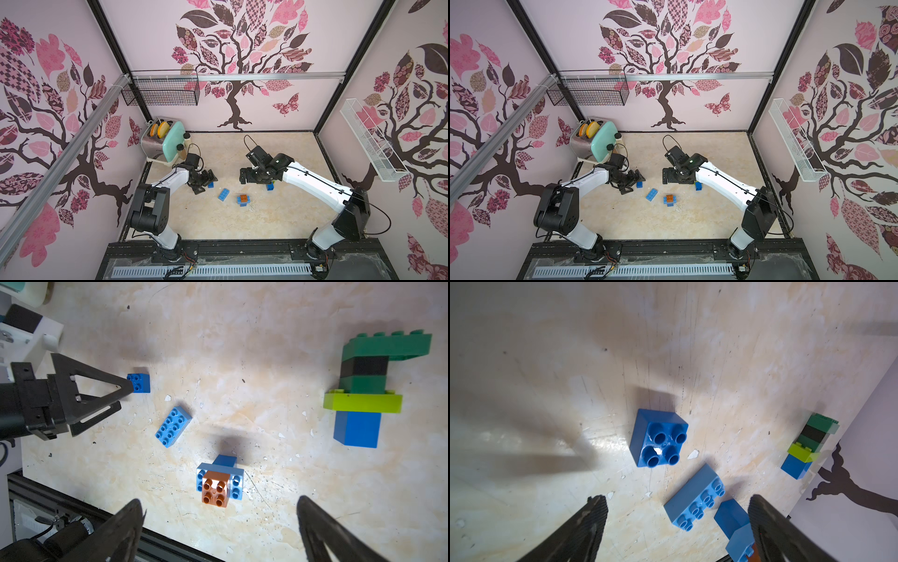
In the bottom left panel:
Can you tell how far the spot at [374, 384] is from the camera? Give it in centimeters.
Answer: 17.3
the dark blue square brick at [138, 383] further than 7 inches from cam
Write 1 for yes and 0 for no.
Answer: 1
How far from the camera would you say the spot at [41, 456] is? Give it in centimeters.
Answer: 40.0
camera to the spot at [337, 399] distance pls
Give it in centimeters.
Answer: 18.5
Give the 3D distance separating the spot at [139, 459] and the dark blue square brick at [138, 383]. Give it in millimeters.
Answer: 142
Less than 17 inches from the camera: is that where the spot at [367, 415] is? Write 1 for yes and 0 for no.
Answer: 1
